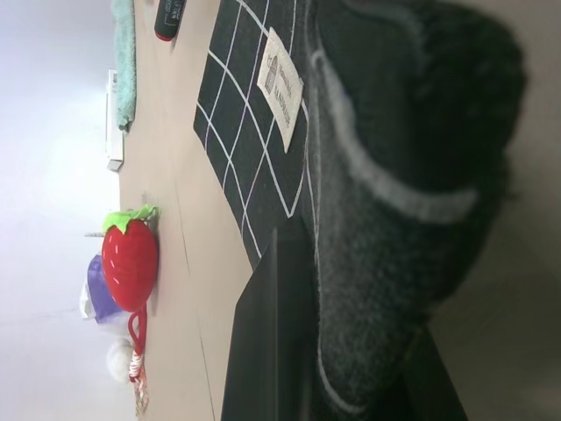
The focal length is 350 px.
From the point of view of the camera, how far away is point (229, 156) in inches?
6.71

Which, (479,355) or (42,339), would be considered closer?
(479,355)

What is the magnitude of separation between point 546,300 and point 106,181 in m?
0.761

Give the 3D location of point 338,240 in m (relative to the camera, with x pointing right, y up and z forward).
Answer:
(0.011, -0.005, 0.063)

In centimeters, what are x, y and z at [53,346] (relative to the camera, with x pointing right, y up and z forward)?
(-34.8, -20.5, 52.6)

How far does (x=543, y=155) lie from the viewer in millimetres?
62

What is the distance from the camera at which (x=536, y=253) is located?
0.068 meters

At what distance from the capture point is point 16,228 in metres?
0.588

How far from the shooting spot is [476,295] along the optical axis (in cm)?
7.5

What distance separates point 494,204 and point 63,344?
0.635 meters

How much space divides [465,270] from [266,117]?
0.297 ft

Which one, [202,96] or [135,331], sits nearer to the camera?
[202,96]

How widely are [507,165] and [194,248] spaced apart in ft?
0.772

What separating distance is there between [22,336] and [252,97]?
22.78 inches

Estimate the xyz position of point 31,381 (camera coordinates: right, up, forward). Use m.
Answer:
(-0.359, -0.243, 0.495)

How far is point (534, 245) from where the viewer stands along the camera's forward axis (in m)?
0.068

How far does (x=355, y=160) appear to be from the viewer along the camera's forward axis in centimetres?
5.7

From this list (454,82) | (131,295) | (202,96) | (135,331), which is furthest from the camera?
(135,331)

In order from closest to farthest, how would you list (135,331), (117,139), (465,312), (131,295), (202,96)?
(465,312) < (202,96) < (131,295) < (135,331) < (117,139)

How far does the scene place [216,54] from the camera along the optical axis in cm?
18.2

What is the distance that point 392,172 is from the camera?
5.2 centimetres

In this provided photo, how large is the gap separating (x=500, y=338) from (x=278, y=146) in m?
0.084

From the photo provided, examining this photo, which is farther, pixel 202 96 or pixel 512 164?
pixel 202 96
